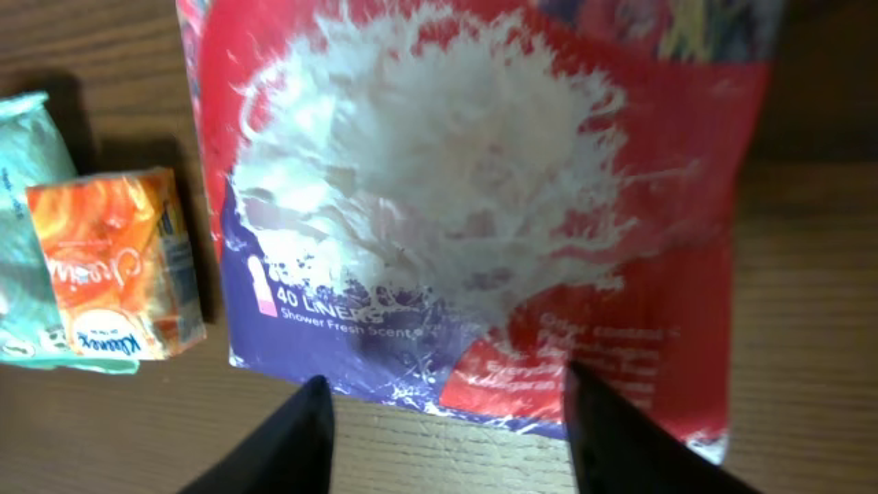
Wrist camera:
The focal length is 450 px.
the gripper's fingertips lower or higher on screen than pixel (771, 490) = Higher
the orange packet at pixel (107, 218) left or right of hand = Left
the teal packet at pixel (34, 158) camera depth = 17.7 cm
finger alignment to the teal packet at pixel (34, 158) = Left: 16.1 cm, then up: 2.9 cm
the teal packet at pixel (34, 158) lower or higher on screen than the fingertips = Higher
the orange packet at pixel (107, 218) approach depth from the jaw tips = 8.1 cm
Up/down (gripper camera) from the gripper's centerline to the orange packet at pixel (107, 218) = Up
